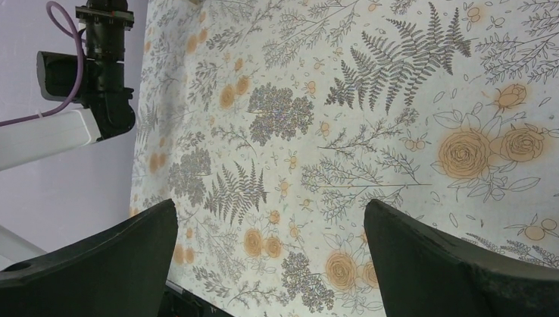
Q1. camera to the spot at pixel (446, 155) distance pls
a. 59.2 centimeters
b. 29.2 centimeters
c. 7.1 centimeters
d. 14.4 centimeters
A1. b. 29.2 centimeters

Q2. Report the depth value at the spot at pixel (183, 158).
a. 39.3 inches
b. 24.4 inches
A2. b. 24.4 inches

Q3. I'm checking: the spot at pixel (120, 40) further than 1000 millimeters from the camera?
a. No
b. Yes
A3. a. No

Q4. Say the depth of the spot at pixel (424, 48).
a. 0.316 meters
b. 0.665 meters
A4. a. 0.316 meters

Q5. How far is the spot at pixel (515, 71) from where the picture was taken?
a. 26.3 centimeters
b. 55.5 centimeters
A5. a. 26.3 centimeters

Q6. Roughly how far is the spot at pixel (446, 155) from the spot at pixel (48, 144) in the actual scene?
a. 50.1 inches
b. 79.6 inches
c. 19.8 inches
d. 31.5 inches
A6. c. 19.8 inches

